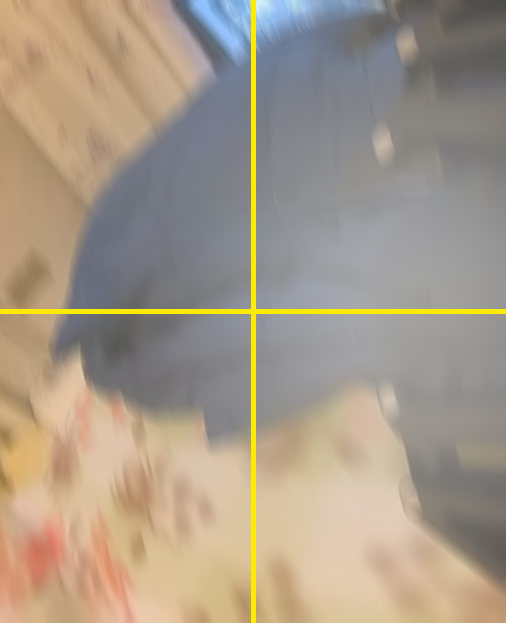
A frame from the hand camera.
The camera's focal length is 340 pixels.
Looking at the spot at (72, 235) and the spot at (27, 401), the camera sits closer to the spot at (27, 401).
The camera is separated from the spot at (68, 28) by 19.5 inches.
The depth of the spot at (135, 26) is 17.1 inches.
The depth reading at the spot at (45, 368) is 35.9 inches.
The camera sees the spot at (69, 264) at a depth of 40.7 inches.
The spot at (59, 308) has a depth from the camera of 39.2 inches.
